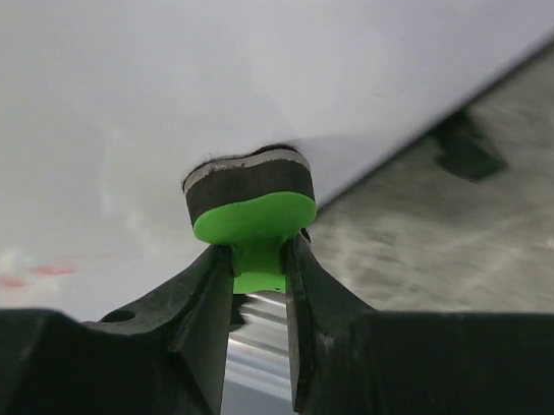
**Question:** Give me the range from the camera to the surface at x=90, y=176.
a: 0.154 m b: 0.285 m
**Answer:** a

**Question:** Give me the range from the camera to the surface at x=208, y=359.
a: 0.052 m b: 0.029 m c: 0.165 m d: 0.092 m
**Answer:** d

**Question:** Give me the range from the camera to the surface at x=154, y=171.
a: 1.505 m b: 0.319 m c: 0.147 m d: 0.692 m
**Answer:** c

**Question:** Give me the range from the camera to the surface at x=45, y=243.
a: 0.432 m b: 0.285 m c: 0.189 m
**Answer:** c

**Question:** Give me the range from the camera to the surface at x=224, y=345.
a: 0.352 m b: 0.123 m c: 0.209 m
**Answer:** b

